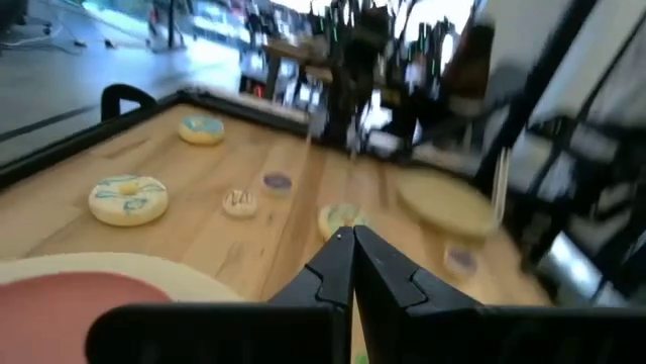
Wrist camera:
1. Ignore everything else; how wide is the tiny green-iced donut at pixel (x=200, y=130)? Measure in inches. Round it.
3
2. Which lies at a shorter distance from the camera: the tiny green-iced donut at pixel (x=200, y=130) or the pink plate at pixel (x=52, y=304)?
pink plate
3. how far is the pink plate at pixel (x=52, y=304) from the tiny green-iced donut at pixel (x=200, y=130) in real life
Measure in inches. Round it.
16
